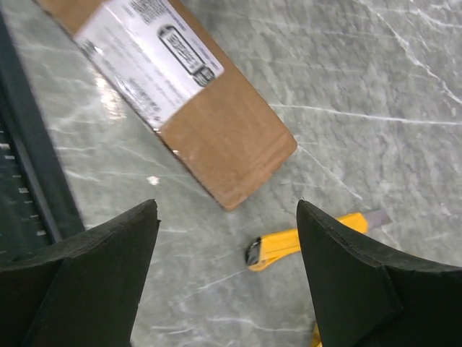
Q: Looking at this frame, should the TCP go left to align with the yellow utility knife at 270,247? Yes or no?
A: no
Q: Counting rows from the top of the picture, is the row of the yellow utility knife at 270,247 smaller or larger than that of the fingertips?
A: larger
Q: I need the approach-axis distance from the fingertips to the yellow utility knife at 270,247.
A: ~36 millimeters
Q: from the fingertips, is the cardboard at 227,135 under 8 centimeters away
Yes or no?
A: yes
